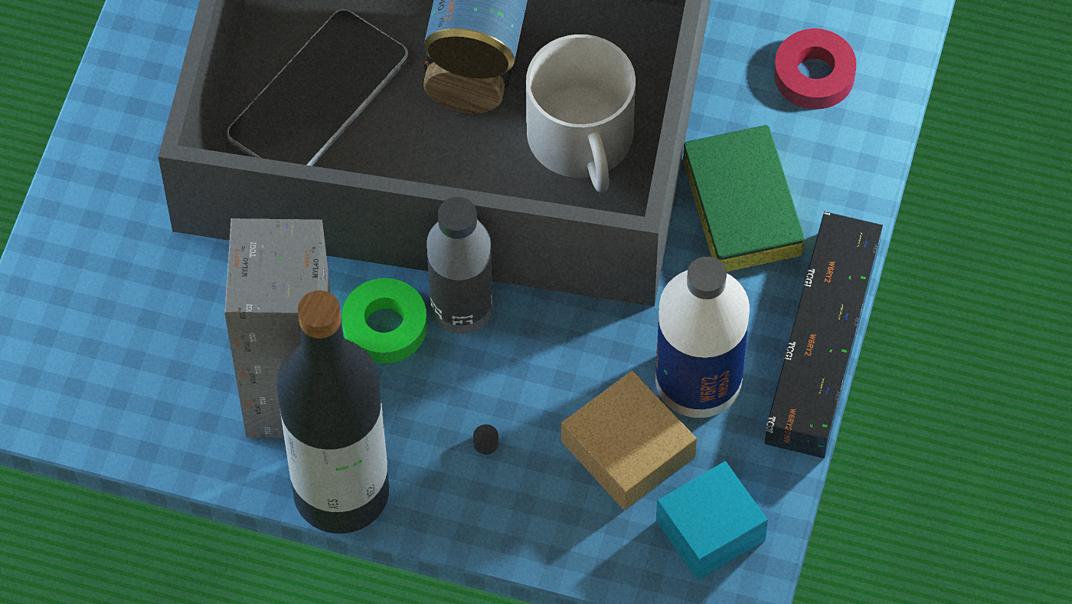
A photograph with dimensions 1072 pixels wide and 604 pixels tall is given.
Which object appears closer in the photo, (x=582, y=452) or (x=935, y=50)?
(x=582, y=452)

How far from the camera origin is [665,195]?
9.098 feet

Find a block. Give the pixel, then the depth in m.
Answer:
(711, 520), 2.724 m

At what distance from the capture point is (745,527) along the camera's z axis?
8.927 feet

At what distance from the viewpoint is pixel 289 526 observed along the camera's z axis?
2.77 metres

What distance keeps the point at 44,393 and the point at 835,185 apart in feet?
2.19

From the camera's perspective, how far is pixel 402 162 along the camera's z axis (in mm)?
2920

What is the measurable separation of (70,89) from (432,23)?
33.4cm

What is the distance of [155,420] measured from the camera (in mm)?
2811

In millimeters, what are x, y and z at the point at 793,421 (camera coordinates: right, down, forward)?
(202, 94, 2768)

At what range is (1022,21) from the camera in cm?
408.7

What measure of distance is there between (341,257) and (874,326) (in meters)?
1.15

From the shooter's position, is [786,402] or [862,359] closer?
[786,402]

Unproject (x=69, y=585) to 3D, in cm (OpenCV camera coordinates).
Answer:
(-49.6, 30.1, 375.4)

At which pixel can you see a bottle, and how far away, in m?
[459,268], 2.752 m

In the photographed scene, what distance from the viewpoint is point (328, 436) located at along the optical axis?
261.2 cm

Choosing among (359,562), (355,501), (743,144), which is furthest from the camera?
(359,562)

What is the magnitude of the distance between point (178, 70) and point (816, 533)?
1.10 meters

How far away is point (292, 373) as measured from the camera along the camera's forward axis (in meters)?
2.59
